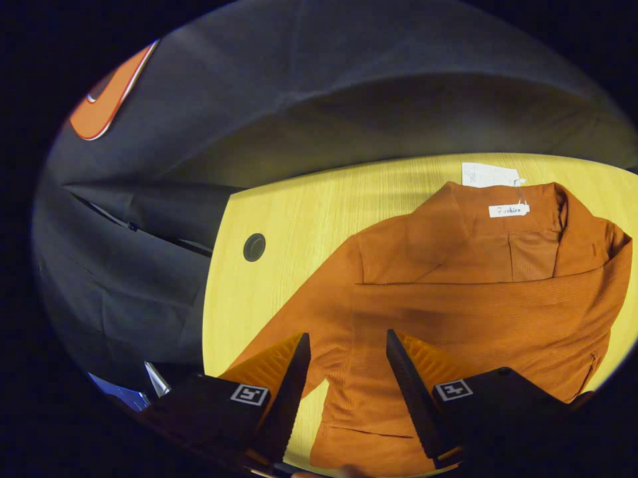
Find a white label. Give the pixel, then the depth in meters. (508, 210), 0.183 meters
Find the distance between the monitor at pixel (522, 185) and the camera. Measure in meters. I can't tell, because I don't see any monitor.
Does the camera see the garment at pixel (485, 299) from a shorter distance than the point at (280, 386)? Yes or no? no
Where in the image do you see a paper tag, and how far from the camera (in meters)? (488, 173), 0.215 meters
Roughly how far is the point at (236, 258) from the point at (314, 192) in the actual scene, in meters? Looks like 0.211 meters.
Find the table and give the pixel. (293, 212)
